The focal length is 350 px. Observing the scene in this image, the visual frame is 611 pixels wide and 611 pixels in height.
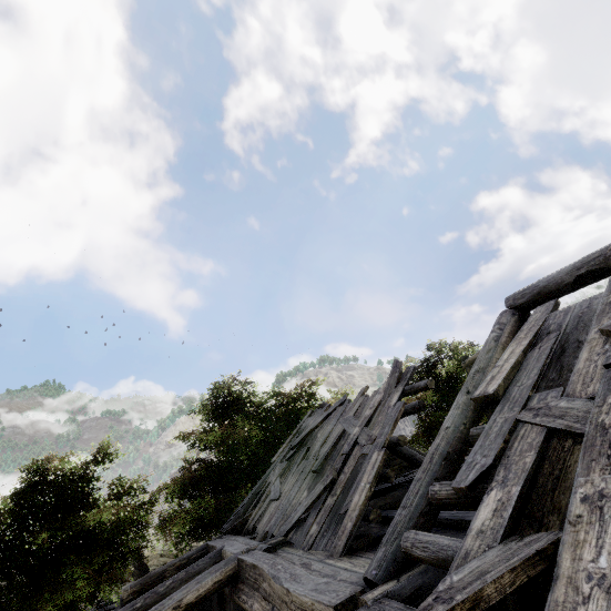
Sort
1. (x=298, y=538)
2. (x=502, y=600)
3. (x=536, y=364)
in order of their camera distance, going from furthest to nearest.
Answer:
(x=502, y=600) → (x=298, y=538) → (x=536, y=364)

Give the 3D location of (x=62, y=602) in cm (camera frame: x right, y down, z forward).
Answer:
(-835, 1031, 1277)

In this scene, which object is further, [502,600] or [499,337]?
[502,600]

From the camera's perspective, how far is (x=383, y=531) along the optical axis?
6190 millimetres

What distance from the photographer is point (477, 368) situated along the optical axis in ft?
18.7

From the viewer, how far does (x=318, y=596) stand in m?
4.09

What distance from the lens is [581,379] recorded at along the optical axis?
10.9 ft

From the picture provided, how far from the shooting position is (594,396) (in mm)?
2980

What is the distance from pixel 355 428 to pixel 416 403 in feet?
6.54

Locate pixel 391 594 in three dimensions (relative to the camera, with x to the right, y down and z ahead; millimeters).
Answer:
(867, 2863, 3492)

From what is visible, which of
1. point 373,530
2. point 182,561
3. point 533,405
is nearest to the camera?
point 533,405

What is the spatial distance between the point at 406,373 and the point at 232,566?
550cm

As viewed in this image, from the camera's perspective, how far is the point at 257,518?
10181mm

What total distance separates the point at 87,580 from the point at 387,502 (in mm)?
12330

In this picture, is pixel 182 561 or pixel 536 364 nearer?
pixel 536 364

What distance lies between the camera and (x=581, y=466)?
2.46 meters

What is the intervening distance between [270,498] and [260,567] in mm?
4713

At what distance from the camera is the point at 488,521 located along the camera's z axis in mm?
2728

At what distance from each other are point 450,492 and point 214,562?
794 cm

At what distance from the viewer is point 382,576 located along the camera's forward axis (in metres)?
3.77

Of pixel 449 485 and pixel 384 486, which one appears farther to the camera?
pixel 384 486

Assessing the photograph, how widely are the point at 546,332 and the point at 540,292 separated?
5.35 feet

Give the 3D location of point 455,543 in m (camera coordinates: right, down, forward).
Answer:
(1.23, 1.96, 2.87)
